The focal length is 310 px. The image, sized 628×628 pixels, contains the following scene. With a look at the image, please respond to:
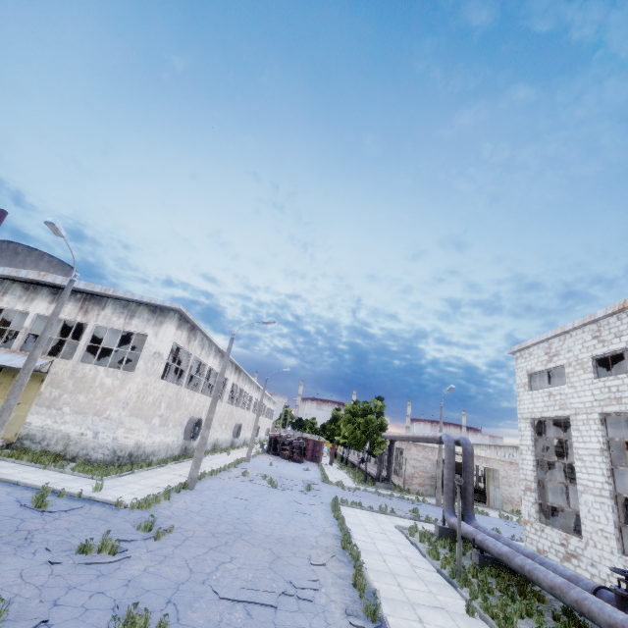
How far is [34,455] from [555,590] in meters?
22.4

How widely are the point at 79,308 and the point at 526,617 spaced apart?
2661 centimetres

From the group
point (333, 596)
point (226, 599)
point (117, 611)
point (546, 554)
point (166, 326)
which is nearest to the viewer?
point (117, 611)

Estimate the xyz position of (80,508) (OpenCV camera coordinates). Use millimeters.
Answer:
(-8251, 6896, 11117)

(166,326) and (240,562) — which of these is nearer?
(240,562)

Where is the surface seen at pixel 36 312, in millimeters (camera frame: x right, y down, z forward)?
(-18415, -98, 20859)

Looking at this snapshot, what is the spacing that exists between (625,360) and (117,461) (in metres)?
30.8

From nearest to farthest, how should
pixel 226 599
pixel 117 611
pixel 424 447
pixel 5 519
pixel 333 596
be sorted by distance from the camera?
1. pixel 117 611
2. pixel 226 599
3. pixel 333 596
4. pixel 5 519
5. pixel 424 447

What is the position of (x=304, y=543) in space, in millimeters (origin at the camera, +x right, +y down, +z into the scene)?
(-357, 8779, 12031)

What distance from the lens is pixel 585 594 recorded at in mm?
8344

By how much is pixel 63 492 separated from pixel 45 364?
11312 millimetres

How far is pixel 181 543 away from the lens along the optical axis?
32.4 feet

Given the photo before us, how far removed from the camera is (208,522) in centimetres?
1225

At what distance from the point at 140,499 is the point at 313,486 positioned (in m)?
16.4

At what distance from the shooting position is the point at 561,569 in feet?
33.9

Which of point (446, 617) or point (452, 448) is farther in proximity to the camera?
point (452, 448)

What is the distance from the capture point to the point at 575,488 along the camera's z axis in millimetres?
17344

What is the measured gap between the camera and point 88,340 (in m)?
20.4

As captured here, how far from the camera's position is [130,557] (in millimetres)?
8250

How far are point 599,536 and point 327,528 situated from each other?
11.1 metres

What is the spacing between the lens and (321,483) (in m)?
28.1

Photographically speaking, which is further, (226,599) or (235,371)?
(235,371)

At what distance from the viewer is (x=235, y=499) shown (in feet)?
54.1
